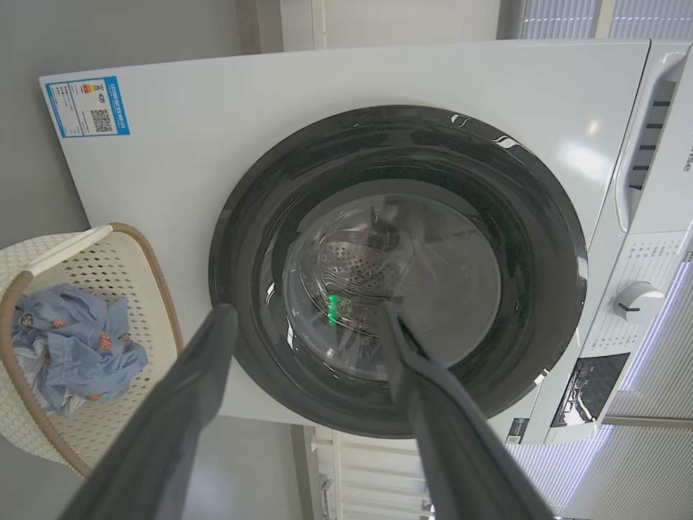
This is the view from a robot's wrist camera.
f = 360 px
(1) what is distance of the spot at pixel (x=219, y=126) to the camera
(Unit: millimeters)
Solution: 393
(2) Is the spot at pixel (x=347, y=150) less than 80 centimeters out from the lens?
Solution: yep
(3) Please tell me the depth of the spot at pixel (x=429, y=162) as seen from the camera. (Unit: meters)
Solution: 0.385
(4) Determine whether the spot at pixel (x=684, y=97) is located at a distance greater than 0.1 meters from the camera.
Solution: yep
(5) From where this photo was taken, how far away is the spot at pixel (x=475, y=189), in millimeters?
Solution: 398
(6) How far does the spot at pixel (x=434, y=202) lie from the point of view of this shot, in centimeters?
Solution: 42.5
